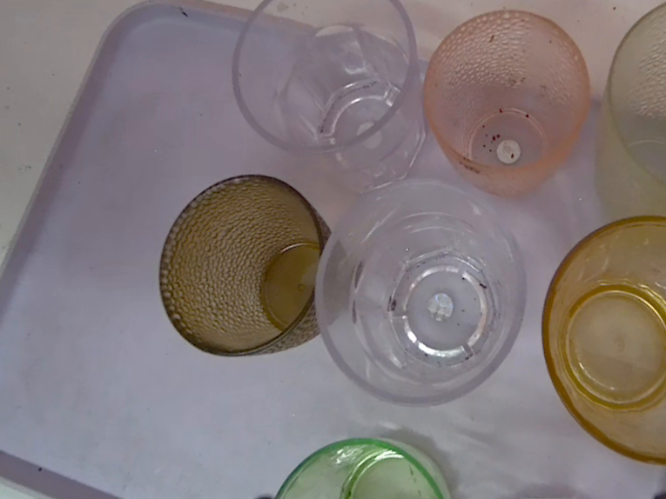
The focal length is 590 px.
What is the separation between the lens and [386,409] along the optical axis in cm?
31.1

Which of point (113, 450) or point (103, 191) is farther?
point (103, 191)

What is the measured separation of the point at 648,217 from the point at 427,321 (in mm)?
135

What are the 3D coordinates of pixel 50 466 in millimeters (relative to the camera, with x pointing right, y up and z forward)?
(-143, -106, 361)

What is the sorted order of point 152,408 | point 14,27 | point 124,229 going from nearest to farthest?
1. point 152,408
2. point 124,229
3. point 14,27

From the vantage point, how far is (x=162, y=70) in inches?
15.42

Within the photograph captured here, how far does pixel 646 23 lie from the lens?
19.8 cm

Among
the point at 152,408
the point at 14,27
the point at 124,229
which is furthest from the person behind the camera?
the point at 14,27

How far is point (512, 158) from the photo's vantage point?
12.26 inches

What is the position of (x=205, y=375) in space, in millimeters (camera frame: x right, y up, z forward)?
(-64, -62, 344)

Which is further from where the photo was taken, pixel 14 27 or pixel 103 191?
pixel 14 27

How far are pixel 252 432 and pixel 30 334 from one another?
0.14 m

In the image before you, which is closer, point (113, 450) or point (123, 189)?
point (113, 450)

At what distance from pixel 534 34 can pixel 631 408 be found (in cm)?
17.5

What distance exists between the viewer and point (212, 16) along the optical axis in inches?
15.04

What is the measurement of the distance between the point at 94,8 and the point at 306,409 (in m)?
0.29

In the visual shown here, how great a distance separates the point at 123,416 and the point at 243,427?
0.223ft

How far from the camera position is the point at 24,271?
39.1 centimetres

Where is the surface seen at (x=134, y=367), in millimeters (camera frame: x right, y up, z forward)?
(-103, -58, 358)

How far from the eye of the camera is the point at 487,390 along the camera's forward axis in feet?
0.97

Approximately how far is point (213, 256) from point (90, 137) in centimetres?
15.8

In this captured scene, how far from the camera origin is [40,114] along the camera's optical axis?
0.41 m

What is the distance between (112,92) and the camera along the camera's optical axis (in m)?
0.40
